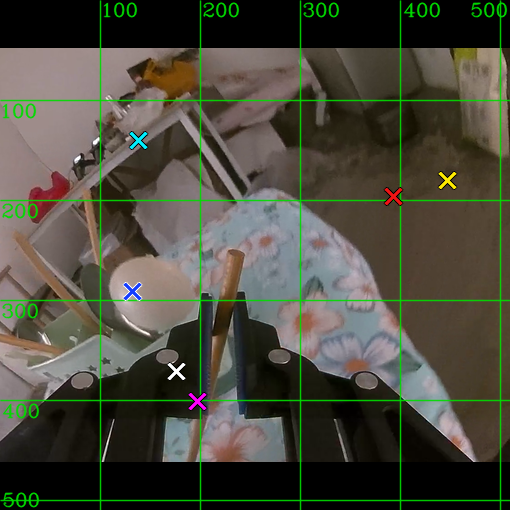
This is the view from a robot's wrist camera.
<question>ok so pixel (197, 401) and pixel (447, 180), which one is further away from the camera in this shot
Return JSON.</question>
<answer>{"result": "pixel (447, 180)"}</answer>
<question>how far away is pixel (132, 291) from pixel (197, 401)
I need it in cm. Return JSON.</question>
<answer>{"result_cm": 10.9}</answer>
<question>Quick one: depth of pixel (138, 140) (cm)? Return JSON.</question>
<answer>{"result_cm": 93.8}</answer>
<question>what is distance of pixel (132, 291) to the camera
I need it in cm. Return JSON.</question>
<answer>{"result_cm": 15.7}</answer>
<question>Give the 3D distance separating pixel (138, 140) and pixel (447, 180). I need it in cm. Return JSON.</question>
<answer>{"result_cm": 124.6}</answer>
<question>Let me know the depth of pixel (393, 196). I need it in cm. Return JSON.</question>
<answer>{"result_cm": 104.2}</answer>
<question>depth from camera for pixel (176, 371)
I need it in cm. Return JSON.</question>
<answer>{"result_cm": 7.4}</answer>
